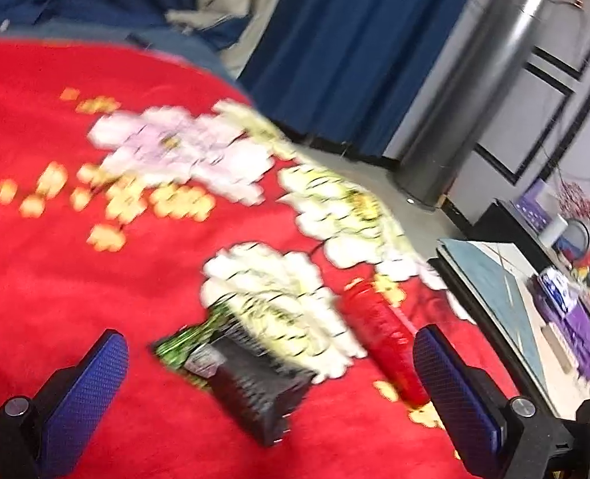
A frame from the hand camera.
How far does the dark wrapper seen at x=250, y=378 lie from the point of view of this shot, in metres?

0.151 metres

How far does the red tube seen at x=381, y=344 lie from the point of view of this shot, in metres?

0.222 metres

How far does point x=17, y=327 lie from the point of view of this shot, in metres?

0.120 metres

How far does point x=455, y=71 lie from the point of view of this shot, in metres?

2.040 metres

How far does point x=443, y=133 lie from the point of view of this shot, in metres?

2.084 metres

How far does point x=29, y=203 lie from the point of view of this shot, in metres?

0.167 metres

